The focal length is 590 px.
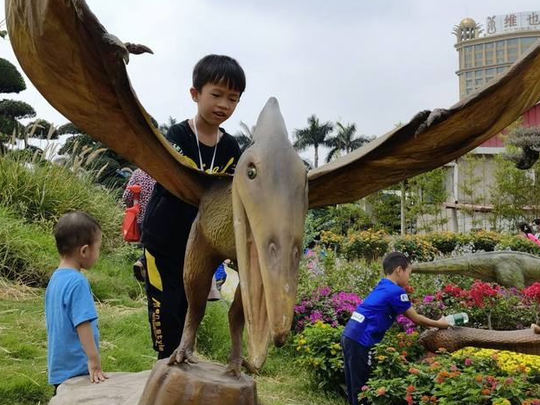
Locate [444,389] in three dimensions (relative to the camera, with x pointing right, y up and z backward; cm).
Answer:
(100, -107, -356)

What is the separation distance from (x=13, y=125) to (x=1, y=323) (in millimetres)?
9163

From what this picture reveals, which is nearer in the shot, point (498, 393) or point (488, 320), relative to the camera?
point (498, 393)

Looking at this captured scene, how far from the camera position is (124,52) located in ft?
4.33

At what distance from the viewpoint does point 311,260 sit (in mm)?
8778

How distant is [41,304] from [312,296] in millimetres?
2738

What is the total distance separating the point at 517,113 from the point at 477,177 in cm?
1579

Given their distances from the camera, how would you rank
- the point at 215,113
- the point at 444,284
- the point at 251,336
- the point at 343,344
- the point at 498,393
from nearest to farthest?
the point at 251,336, the point at 215,113, the point at 498,393, the point at 343,344, the point at 444,284

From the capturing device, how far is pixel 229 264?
186 cm

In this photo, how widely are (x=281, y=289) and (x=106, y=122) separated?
683mm

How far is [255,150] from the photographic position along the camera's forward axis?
128cm

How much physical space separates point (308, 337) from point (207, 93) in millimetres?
3711

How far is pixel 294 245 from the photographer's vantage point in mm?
1174

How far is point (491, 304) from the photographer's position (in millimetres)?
6161

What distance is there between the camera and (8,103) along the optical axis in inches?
534

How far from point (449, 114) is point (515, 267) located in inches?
242

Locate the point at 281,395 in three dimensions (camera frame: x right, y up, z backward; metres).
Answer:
(0.09, -1.49, -4.76)

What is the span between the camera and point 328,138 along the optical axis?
1517 inches

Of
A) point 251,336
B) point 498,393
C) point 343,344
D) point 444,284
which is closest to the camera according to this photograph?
point 251,336

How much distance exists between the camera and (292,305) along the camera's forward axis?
1.10 metres

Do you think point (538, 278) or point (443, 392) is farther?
point (538, 278)

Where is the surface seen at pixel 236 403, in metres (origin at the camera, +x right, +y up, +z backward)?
(-0.09, -0.54, -1.65)

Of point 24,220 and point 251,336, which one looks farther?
point 24,220
